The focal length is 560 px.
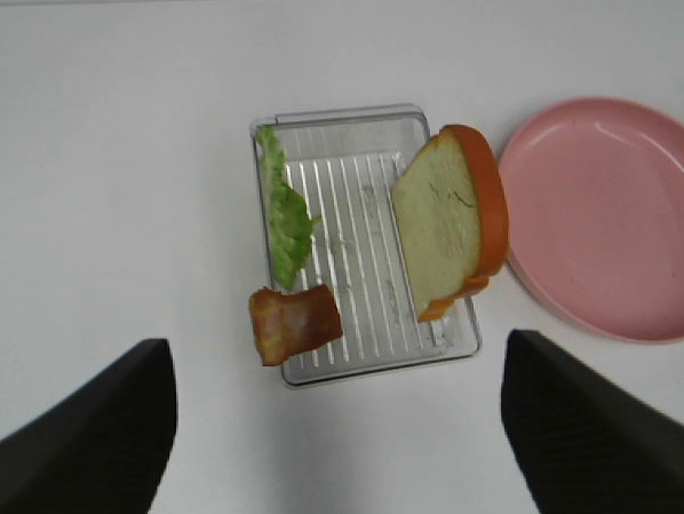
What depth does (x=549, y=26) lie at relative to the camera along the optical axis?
531mm

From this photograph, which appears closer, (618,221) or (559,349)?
(559,349)

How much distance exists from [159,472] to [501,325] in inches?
14.03

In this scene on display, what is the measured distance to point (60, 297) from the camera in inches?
15.44

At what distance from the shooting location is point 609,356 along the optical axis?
1.433 ft

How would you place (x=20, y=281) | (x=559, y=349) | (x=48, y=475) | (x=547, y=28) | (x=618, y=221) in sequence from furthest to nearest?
(x=547, y=28) > (x=618, y=221) > (x=20, y=281) > (x=559, y=349) > (x=48, y=475)

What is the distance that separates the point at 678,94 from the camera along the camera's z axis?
52.7 centimetres

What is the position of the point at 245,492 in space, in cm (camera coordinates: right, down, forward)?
(-6.2, 15.1, 37.3)

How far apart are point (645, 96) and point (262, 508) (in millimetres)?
475

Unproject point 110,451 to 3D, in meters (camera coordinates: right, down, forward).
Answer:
(-0.036, 0.030, 0.091)

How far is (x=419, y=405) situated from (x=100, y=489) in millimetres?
338

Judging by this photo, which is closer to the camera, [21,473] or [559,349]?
[21,473]

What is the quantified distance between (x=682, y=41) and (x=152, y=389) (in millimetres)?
620

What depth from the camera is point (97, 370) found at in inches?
15.03

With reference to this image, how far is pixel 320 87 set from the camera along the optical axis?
1.560ft

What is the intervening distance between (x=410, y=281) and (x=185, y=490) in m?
0.207

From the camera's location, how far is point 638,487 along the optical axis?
0.245 ft

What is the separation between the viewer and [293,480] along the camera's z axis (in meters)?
0.379

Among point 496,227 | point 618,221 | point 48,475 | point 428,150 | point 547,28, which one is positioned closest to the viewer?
point 48,475

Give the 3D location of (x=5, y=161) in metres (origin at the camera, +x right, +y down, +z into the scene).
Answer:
(-0.250, -0.071, 0.416)

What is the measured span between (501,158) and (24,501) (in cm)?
43.0

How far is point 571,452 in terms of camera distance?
0.310 ft
